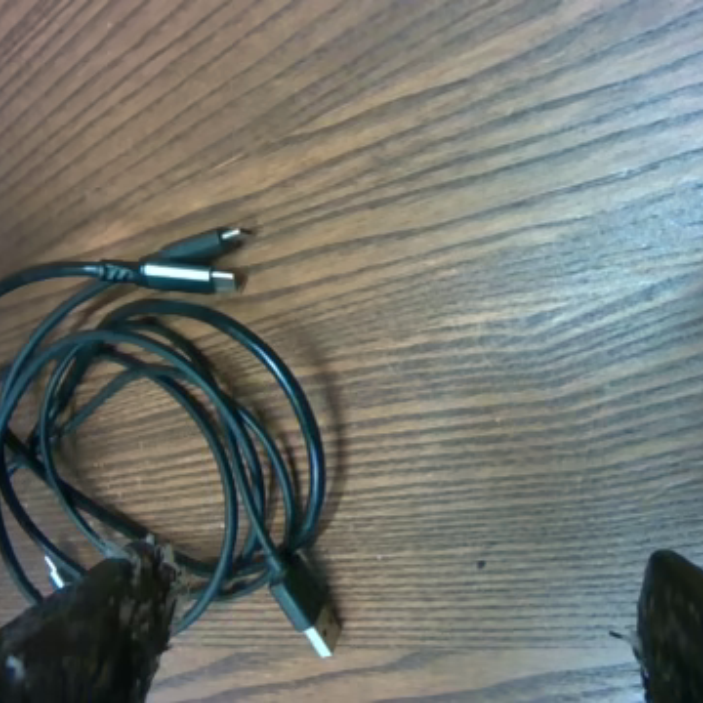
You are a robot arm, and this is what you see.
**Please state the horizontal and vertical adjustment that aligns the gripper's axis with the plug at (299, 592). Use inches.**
You'd move 1.4 inches left and 3.2 inches down.

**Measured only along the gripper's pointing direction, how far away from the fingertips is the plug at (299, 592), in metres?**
Approximately 0.077 metres.

